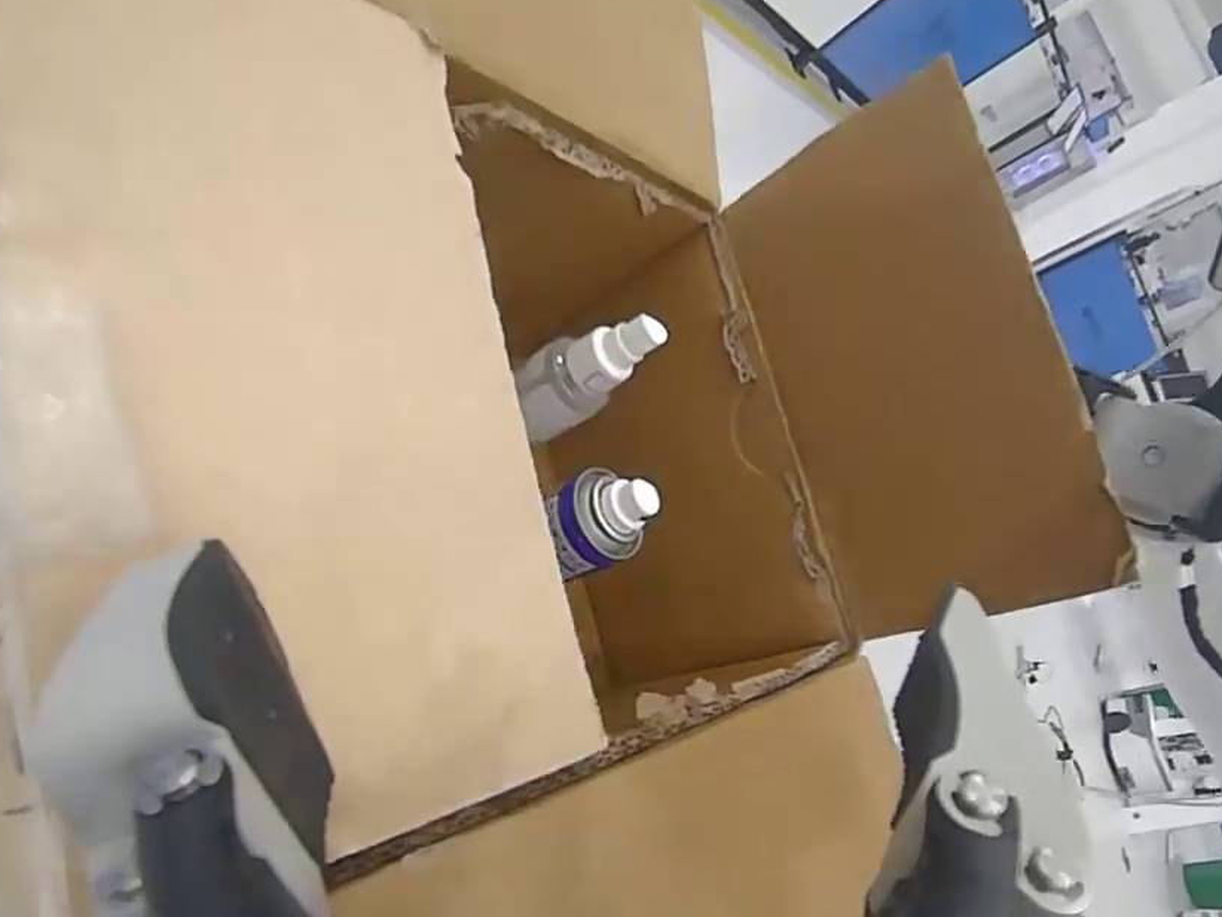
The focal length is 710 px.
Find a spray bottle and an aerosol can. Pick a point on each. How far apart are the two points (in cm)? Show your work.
Spray bottle: at (589, 363), depth ≈ 31.8 cm
Aerosol can: at (596, 519), depth ≈ 30.7 cm
Offset in the image plane ≈ 7.1 cm
Depth offset = 31.8 - 30.7 = 1.1 cm
Total distance = sqrt(offset in the image plane^2 + depth offset^2) = sqrt(7.1^2 + 1.1^2) = 7.2 cm
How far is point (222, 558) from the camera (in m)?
0.10
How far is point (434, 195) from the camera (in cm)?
20.8
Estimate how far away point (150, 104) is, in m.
0.15
